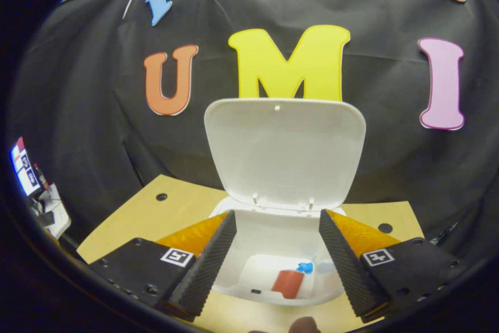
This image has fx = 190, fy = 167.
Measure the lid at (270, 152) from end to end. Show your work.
Real size ≈ 18.1 cm
Edges: (210, 149), (359, 157)
Size in the image = √((359 − 210)² + (157 − 149)²) = 149 px
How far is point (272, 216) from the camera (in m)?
0.27
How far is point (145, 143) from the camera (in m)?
0.73
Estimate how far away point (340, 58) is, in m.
0.41
